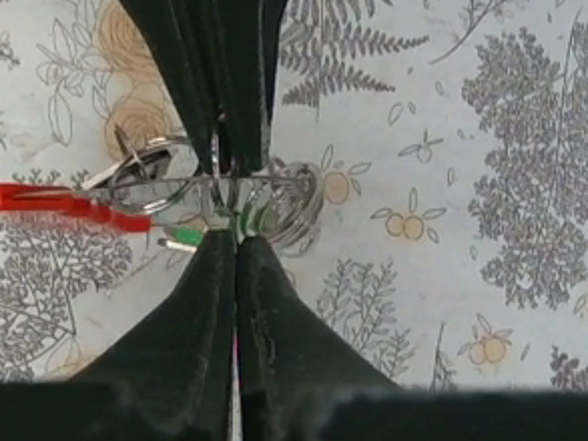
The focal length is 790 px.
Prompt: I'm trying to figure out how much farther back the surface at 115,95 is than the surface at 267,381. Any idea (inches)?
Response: 8.6

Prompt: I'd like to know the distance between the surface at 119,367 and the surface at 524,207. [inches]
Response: 11.2

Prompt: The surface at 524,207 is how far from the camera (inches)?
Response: 13.5

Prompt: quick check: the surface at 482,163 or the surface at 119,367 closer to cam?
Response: surface at 119,367

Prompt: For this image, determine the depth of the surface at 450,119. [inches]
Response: 13.2

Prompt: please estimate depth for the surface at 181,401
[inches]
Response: 2.9

